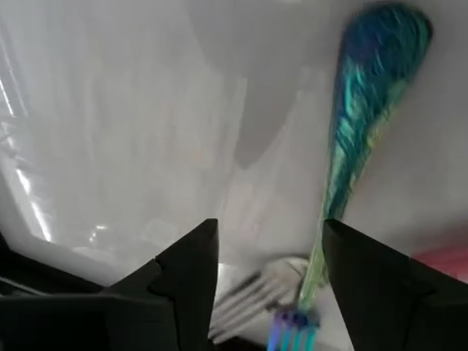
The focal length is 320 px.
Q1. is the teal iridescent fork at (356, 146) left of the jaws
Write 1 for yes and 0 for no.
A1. 0

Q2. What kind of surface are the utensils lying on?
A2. A glossy white, tray-like surface

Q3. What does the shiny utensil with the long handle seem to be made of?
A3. It seems to be made of polished metal.

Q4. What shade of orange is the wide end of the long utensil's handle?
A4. It isn't orange; it's teal-blue.

